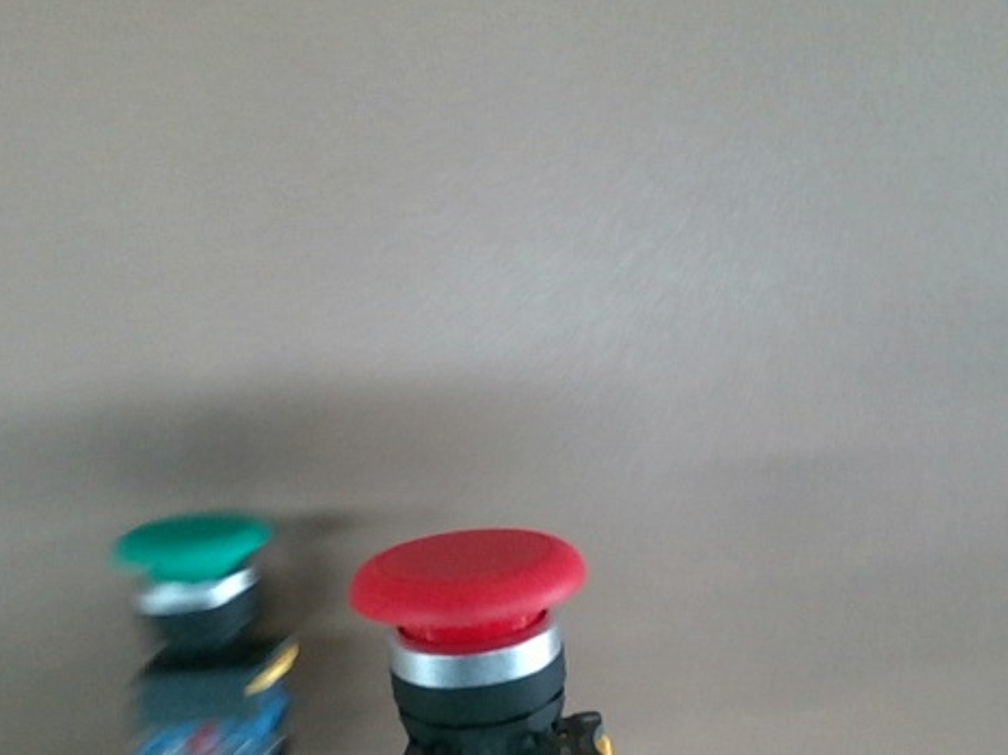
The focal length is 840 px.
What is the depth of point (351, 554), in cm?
24.9
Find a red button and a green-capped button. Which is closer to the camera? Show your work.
Red button: pixel (472, 591), depth ≈ 13.1 cm
Green-capped button: pixel (189, 548), depth ≈ 22.4 cm
Depths: 13.1 < 22.4
Closer to the camera: red button
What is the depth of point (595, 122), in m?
0.235
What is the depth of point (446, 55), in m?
0.228
